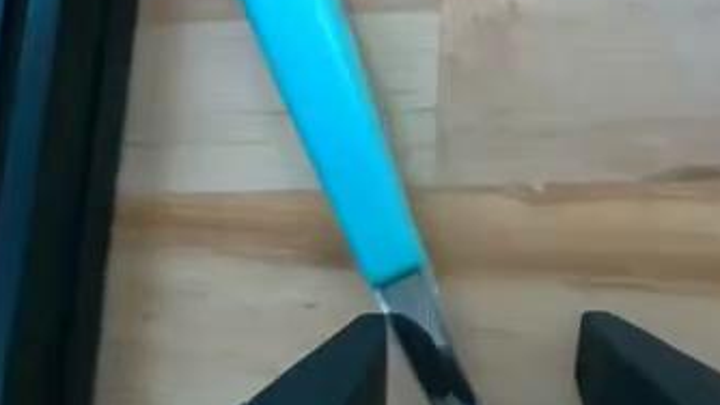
est. distance the teal handle at column 302, row 65 to the black frame rail at column 16, row 151 - 54mm.
distance camera to pixel column 115, row 263 - 128mm.
the black frame rail at column 16, row 151 depth estimate - 121mm.
which farther pixel column 11, row 268 vs pixel column 716, row 160 - Pixel column 11, row 268.
nearest pick (pixel column 1, row 186, the teal handle at column 302, row 65) - The teal handle at column 302, row 65.
d(pixel column 115, row 263, pixel column 11, row 268) - 17mm.
distance from camera to pixel column 464, row 330 - 101mm.
viewer distance to pixel column 600, row 399 - 92mm.
